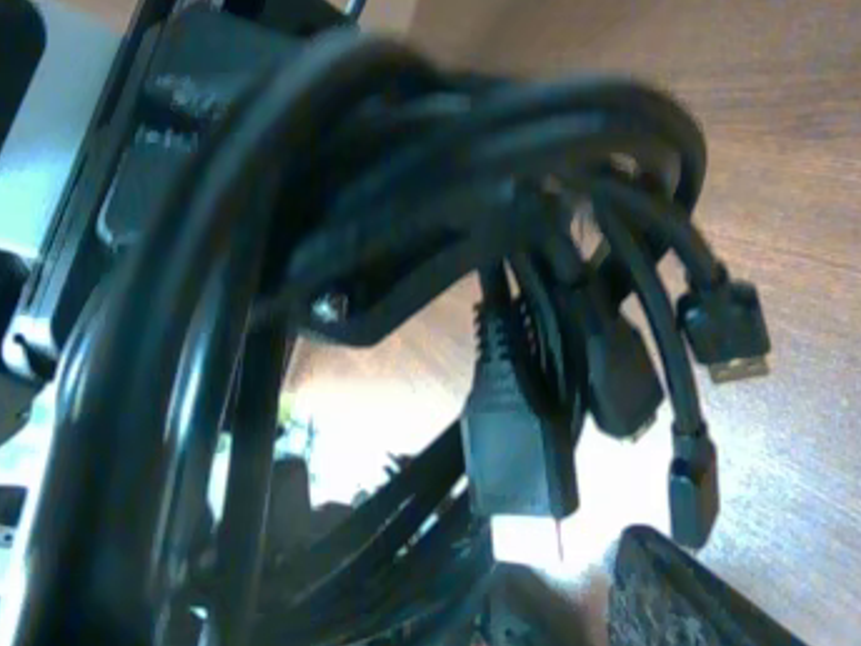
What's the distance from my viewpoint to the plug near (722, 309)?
156 millimeters.
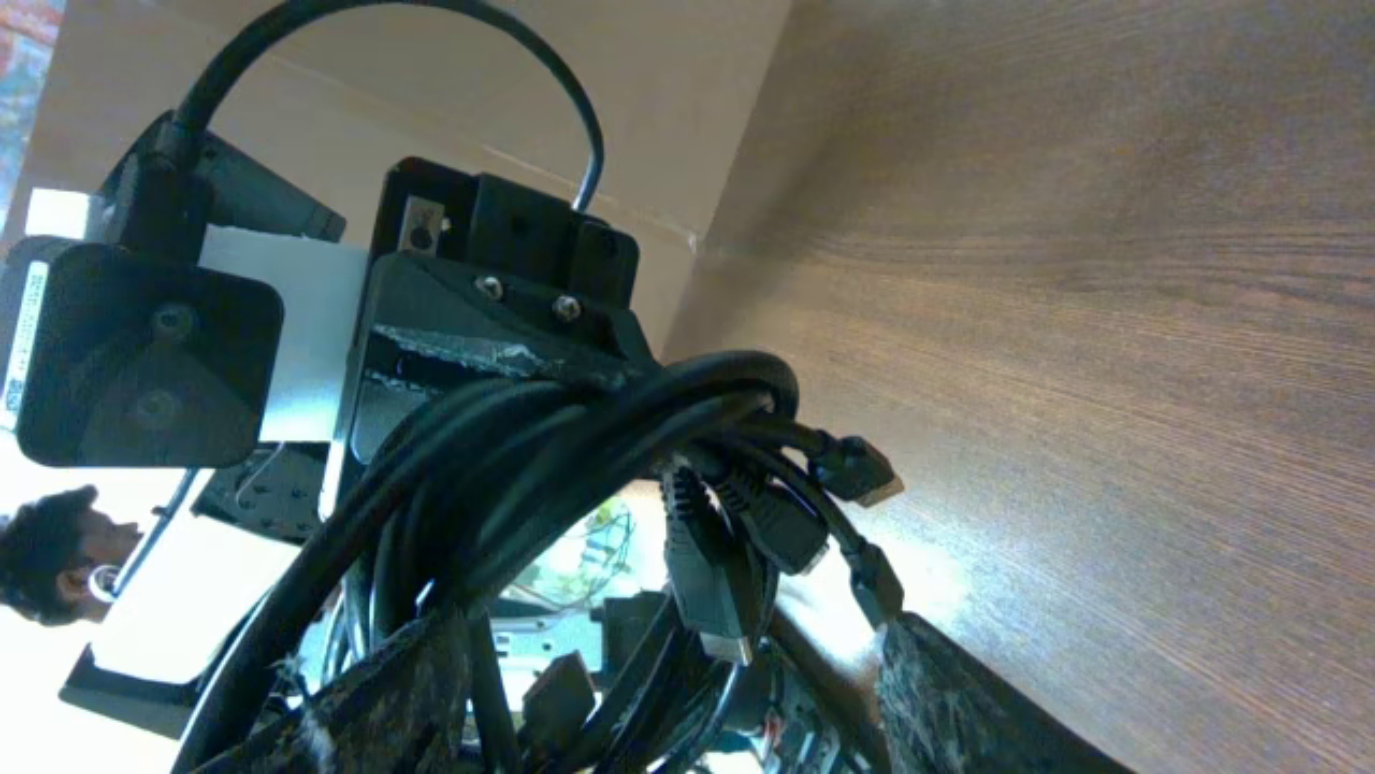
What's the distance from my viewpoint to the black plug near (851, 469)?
165 millimeters.
